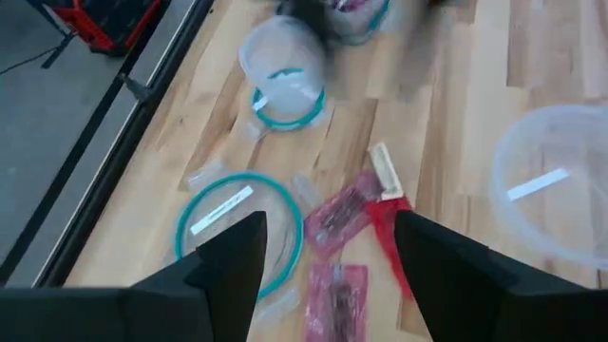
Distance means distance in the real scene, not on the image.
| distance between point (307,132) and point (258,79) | 9.4 cm. |
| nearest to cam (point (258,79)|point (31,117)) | Point (258,79). |
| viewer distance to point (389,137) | 39.8 cm. |
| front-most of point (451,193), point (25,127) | Point (451,193). |
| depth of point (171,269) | 6.4 cm. |
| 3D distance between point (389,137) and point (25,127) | 221.7 cm. |
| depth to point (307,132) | 42.1 cm. |
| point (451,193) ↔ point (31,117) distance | 231.9 cm. |
